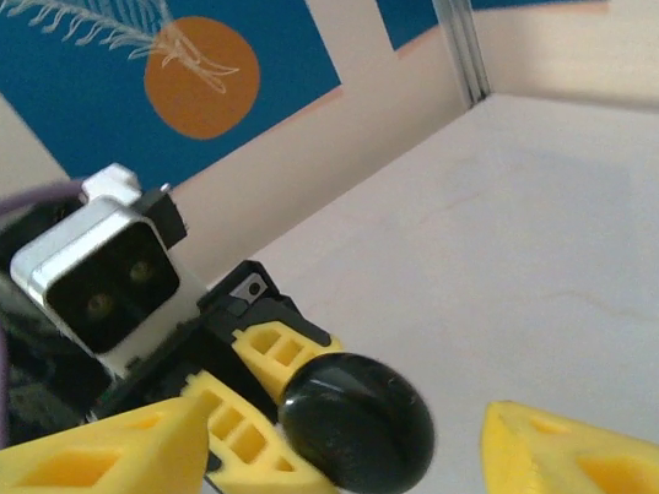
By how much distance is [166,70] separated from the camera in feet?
2.13

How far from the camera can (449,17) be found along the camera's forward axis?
2.611 feet

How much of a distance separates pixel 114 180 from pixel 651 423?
35.2 cm

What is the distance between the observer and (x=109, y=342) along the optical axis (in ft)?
0.56

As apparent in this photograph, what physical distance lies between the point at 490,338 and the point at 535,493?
37.2 centimetres

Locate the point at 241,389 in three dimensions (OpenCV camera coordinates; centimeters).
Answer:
(-3.9, 6.3, 21.4)

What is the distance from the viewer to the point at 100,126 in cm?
63.6

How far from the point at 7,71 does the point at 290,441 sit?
2.047ft

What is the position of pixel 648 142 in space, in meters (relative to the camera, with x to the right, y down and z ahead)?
(0.364, -0.119, 0.539)

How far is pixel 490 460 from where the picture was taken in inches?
3.52

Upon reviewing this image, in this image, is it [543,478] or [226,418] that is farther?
[226,418]

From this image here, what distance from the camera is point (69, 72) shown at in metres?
0.60

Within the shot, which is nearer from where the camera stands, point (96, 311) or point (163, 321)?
point (96, 311)

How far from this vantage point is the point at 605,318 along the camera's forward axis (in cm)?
38.8

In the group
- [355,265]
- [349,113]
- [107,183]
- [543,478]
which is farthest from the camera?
[349,113]

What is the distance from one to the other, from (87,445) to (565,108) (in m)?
0.74

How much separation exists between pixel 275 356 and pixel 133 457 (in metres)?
0.11

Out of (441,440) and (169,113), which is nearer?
(441,440)

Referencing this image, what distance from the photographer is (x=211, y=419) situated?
166mm

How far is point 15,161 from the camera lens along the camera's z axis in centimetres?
60.8

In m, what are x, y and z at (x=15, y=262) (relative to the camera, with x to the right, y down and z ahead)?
(-0.100, 0.005, 0.154)

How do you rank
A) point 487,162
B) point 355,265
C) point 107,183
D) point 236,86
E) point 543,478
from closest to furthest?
point 543,478, point 107,183, point 355,265, point 487,162, point 236,86

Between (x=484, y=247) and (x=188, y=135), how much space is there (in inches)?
17.15
